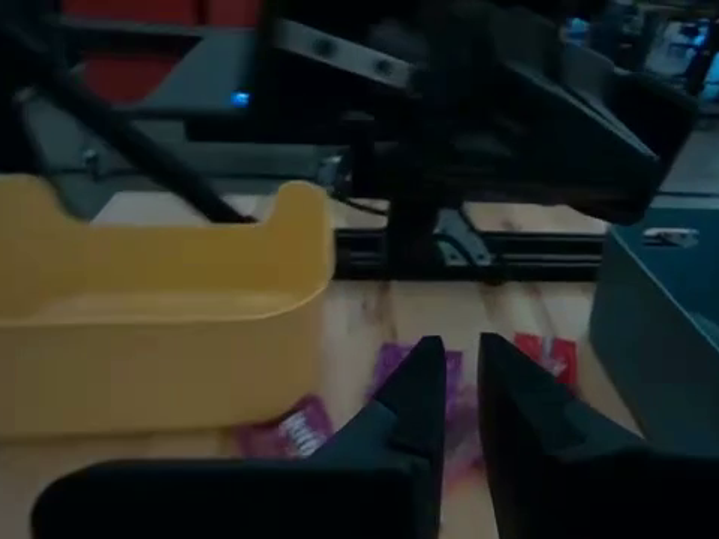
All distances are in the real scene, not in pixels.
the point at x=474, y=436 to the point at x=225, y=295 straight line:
10.0 inches
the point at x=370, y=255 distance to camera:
20.0 inches
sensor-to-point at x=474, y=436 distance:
13.6 inches
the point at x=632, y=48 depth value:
155.3 inches
